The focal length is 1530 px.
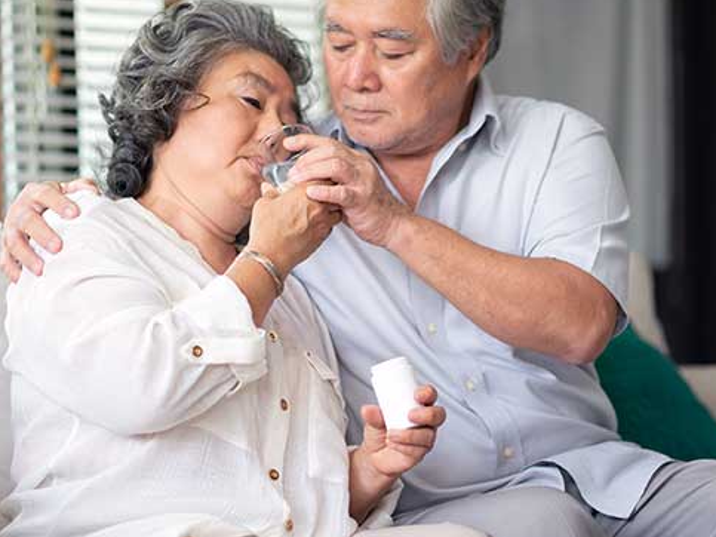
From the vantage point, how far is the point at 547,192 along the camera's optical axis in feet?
6.95

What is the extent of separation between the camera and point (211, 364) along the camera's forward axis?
162 cm

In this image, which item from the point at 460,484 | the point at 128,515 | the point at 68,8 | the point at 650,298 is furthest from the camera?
the point at 68,8

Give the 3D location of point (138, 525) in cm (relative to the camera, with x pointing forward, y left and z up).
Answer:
(165, 23, -27)

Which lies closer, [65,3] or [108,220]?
[108,220]

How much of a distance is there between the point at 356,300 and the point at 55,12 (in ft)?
6.92

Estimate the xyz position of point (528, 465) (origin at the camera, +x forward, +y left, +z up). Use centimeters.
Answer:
(208, -23, -27)

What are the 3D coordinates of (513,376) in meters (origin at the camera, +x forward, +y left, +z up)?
(2.08, -0.21, -0.15)

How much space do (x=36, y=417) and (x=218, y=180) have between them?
36cm

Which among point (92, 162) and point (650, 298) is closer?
point (92, 162)

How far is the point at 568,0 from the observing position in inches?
176

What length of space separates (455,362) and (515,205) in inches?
9.5

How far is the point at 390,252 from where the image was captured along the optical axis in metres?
2.06

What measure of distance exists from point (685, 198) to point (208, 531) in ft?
11.2

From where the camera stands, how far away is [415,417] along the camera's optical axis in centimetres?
170

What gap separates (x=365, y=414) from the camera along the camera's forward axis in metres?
1.81

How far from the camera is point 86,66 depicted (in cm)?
388

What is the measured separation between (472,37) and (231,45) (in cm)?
39

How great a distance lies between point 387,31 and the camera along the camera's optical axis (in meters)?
2.08

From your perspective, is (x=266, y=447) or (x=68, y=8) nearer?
(x=266, y=447)

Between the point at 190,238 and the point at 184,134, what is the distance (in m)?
0.13

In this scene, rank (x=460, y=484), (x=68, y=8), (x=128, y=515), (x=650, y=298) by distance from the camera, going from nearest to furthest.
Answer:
1. (x=128, y=515)
2. (x=460, y=484)
3. (x=650, y=298)
4. (x=68, y=8)

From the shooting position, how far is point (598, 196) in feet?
6.90
